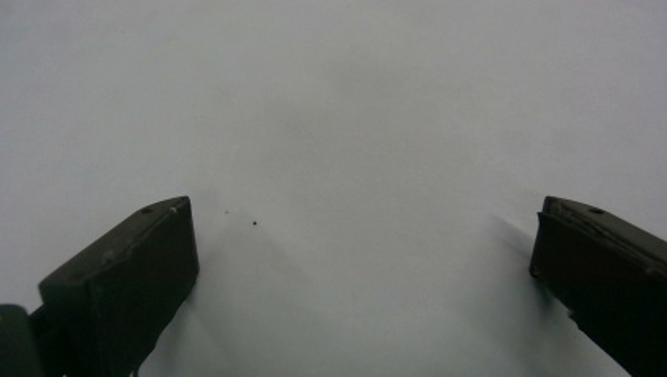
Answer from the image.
the spot at pixel (299, 222) or the spot at pixel (430, 19) farther away	the spot at pixel (430, 19)
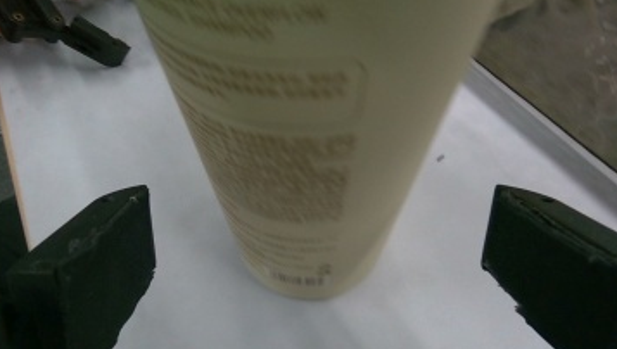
the spot at pixel (294, 133) or the spot at pixel (553, 163) farther away	the spot at pixel (553, 163)
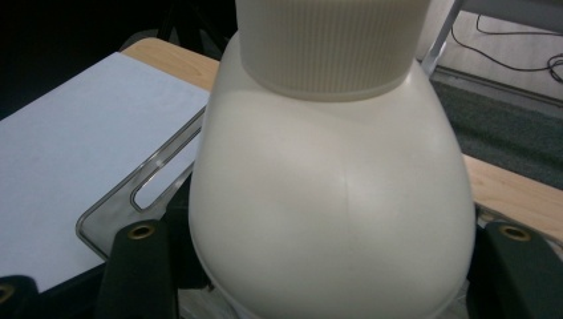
the spot at pixel (173, 185) or the spot at pixel (542, 172) farther away	the spot at pixel (542, 172)
